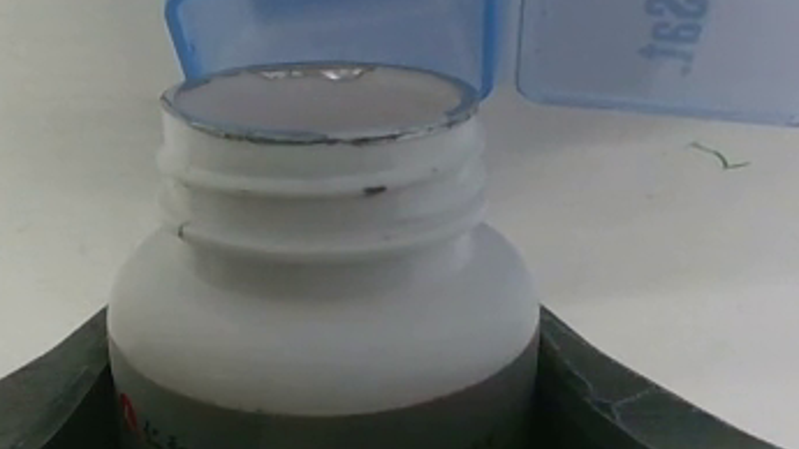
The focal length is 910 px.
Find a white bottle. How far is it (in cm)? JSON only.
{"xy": [323, 327], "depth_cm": 8.7}
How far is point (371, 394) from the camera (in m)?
0.09
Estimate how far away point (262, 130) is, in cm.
8.6
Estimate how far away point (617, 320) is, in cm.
22.4
